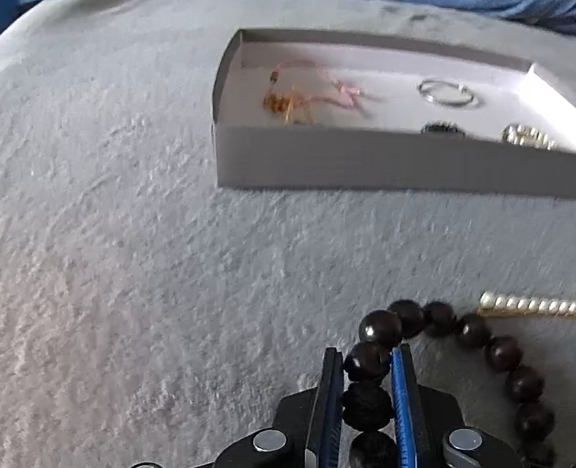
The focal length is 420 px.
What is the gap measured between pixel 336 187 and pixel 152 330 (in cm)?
11.6

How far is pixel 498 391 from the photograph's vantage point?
12.7 centimetres

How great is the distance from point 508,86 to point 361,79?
158mm

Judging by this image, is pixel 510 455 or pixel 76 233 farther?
pixel 76 233

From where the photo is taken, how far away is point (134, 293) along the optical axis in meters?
0.160

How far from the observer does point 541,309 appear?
0.152 meters

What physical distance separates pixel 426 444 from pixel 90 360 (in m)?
0.120

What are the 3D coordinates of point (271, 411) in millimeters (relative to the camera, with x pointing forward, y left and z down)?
(125, 7, 56)

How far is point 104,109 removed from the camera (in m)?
0.283

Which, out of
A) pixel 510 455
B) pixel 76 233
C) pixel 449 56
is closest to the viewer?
pixel 510 455

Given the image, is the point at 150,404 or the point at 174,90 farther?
the point at 174,90

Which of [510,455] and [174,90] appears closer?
[510,455]

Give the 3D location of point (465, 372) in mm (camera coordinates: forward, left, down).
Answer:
(134, -63, 50)

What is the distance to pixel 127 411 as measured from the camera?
0.400 ft

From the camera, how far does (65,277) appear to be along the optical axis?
0.539ft

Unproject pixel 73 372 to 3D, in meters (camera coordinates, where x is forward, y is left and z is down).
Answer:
(0.131, 0.080, 0.047)

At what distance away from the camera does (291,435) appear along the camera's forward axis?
8.2cm

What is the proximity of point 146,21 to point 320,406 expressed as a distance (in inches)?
21.56

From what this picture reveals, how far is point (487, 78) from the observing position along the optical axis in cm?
35.3

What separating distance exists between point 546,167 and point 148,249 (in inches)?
8.50

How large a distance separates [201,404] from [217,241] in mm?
77

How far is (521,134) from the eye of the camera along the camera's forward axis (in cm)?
27.0

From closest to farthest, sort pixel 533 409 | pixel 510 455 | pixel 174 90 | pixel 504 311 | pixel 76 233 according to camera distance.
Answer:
pixel 510 455 → pixel 533 409 → pixel 504 311 → pixel 76 233 → pixel 174 90
